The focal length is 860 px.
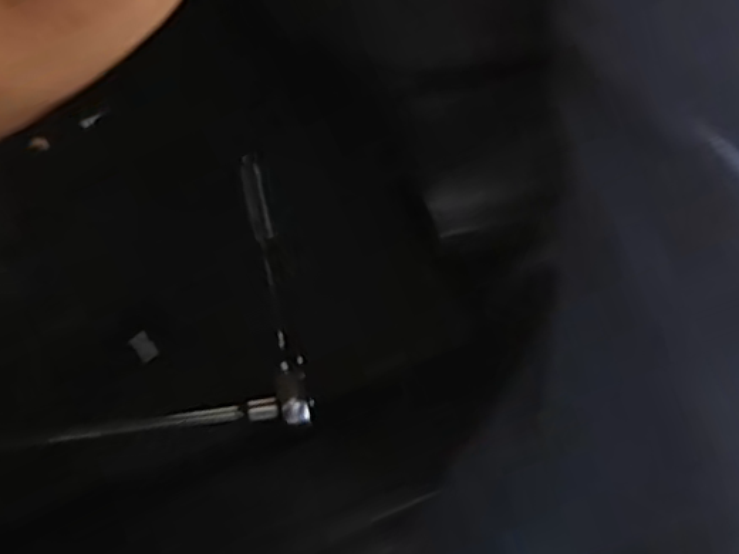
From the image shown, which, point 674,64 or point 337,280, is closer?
point 674,64

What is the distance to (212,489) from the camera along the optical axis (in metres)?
0.490

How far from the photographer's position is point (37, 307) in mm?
548

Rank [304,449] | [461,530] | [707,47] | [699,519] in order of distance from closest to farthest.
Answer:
[699,519] < [707,47] < [461,530] < [304,449]

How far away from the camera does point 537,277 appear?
0.524 meters

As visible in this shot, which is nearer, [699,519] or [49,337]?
[699,519]

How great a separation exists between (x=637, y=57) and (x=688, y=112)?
23 millimetres

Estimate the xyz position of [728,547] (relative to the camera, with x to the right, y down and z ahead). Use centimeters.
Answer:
(8.2, 6.2, 20.1)

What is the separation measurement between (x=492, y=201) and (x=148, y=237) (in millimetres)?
244

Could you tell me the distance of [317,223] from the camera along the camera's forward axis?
54.3cm

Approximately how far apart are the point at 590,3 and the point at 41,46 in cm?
15.5

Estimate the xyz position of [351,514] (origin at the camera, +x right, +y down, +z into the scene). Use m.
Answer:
(-0.010, 0.134, 0.482)

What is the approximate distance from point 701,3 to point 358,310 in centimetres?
32.5

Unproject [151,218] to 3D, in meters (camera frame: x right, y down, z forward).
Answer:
(-0.148, -0.040, 0.574)

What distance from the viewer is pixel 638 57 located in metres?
0.239

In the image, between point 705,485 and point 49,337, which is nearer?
point 705,485

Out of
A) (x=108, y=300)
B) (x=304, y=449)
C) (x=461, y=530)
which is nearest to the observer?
(x=461, y=530)

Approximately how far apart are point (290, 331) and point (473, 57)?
0.733 ft

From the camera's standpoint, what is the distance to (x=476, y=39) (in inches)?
14.14

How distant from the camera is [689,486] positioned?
8.21 inches

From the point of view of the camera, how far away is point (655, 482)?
0.704ft

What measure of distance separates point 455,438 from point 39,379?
10.25 inches

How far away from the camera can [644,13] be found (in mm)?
240
